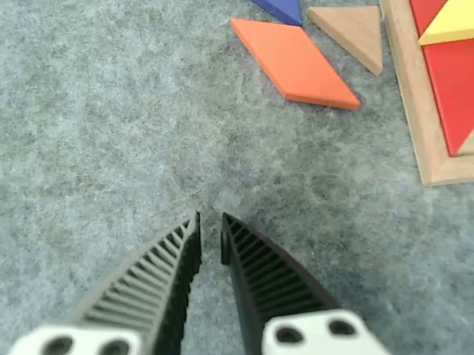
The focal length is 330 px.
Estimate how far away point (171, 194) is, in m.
0.150
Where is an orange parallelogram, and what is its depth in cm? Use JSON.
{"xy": [295, 62], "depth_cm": 15.4}
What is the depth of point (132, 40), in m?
0.170
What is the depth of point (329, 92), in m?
0.150
